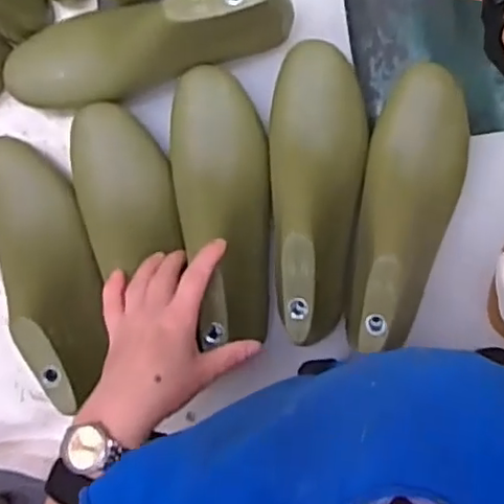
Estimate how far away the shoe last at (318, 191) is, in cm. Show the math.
Endpoints: (324, 40), (299, 346)
Real size ≈ 25.8 cm
Size in the image = √((324 - 299)² + (346 - 40)²) = 307 px
Focal length ≈ 660 px
Distance = focal length × real size / size in the image = 660 × 25.8 / 307 = 55.5 cm
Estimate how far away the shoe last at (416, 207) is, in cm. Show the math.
Endpoints: (430, 62), (387, 350)
Real size ≈ 23.7 cm
Size in the image = √((430 - 387)² + (350 - 62)²) = 291 px
Distance = focal length × real size / size in the image = 660 × 23.7 / 291 = 53.8 cm
